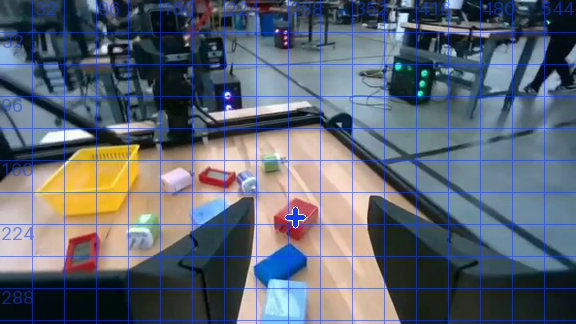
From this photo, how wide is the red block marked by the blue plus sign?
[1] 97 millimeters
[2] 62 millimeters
2
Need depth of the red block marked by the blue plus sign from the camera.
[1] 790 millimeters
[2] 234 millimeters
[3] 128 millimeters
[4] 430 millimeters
4
